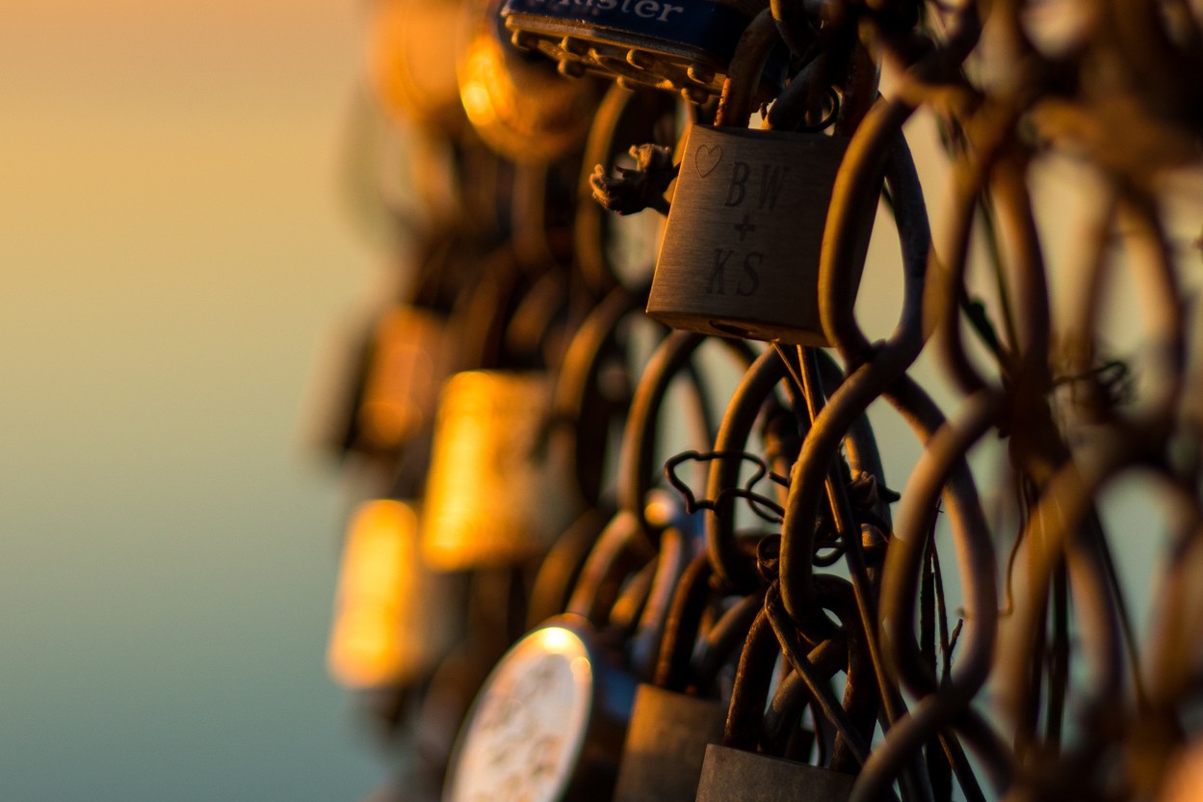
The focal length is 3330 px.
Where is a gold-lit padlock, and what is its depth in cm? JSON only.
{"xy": [496, 472], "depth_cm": 66.4}
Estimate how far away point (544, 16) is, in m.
0.46
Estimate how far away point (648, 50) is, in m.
0.45
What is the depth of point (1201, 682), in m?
0.33
